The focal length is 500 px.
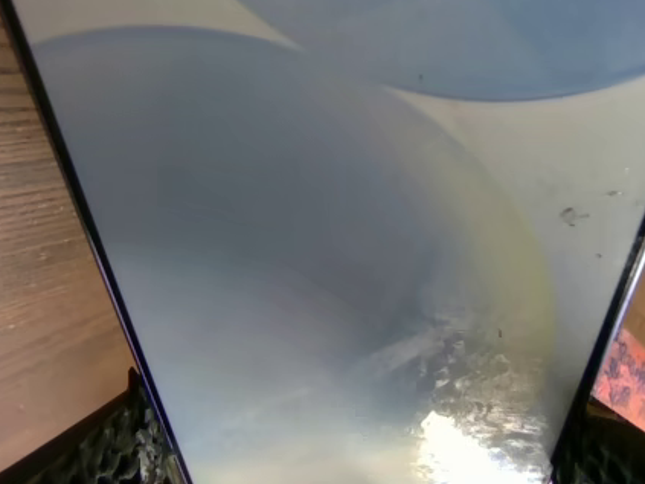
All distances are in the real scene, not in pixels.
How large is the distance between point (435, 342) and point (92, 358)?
236 mm

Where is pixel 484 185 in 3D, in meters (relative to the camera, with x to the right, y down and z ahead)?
(0.020, -0.007, 0.061)

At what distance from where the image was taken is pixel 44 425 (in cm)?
29.8

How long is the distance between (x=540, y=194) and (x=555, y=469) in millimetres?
61

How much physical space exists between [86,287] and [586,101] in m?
0.20

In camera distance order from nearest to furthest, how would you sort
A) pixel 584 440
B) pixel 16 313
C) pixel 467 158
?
pixel 467 158
pixel 584 440
pixel 16 313

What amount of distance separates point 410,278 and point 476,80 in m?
0.03

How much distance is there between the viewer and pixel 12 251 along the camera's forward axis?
0.17 meters

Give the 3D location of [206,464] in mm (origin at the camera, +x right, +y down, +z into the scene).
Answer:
(-23, 45, 103)

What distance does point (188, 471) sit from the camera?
0.10 m

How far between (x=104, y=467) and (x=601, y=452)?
7.6 cm

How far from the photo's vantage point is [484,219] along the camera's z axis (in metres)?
0.06

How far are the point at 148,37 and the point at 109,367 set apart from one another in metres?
0.27

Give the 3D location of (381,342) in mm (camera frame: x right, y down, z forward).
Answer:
(10, 16, 78)

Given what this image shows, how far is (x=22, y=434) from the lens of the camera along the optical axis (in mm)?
289

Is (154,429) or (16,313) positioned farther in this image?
(16,313)

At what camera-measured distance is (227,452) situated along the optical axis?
0.330 ft

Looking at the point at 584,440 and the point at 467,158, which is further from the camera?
the point at 584,440

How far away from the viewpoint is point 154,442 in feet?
0.30

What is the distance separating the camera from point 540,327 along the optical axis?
72 millimetres

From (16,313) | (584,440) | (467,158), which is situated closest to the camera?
(467,158)

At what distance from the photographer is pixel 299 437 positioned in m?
0.10
